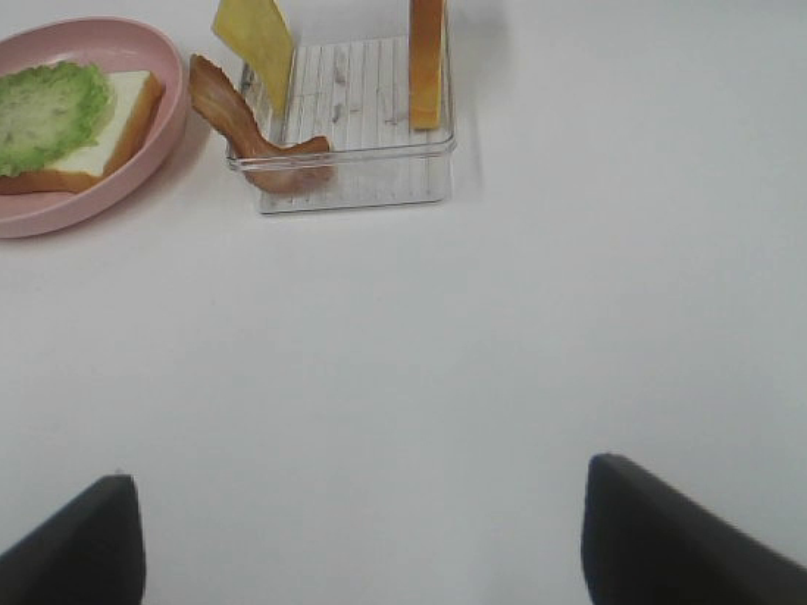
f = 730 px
how far do I still have to push forward to be even with the bread at [83, 168]
(in centimeters) No need to be exact. Tell me briefly.
38 centimeters ahead.
The bread at [83, 168] — left of the gripper or not?
Yes.
